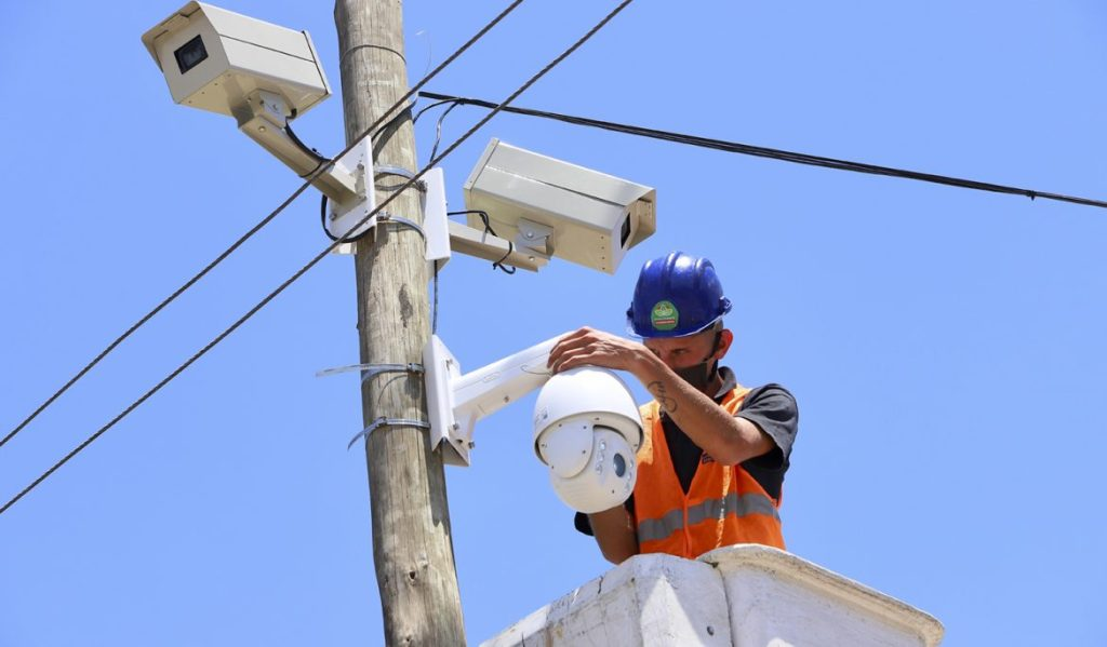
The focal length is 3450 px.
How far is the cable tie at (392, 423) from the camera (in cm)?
1107.5
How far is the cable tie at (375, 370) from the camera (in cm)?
1133.4
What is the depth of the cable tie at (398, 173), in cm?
1233.1
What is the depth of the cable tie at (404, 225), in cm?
1198.9
